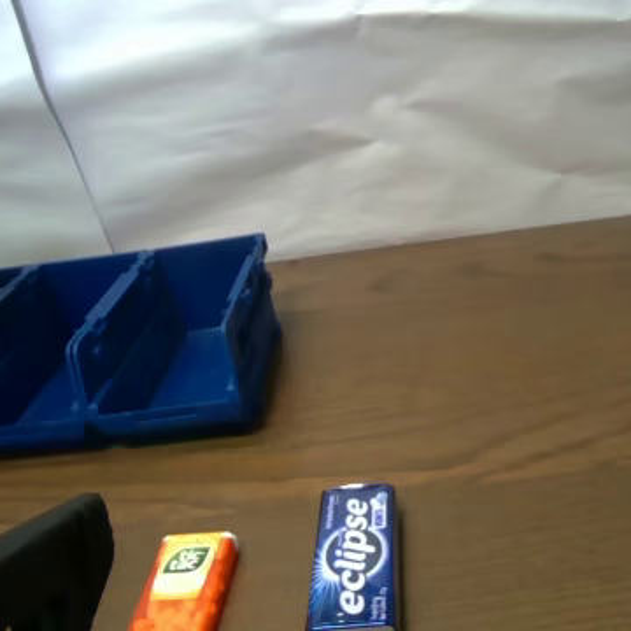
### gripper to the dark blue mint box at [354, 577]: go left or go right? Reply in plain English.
Pretty sure it's left.

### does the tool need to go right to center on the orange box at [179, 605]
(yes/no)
no

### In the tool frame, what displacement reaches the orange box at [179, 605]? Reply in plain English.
The gripper should go 9.9 cm left, 16.6 cm down and 9.4 cm forward.

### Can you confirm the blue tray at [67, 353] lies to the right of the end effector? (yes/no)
no

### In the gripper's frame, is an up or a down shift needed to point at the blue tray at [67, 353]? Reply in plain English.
For pointing at the blue tray at [67, 353], the required vertical shift in the end effector's frame is down.

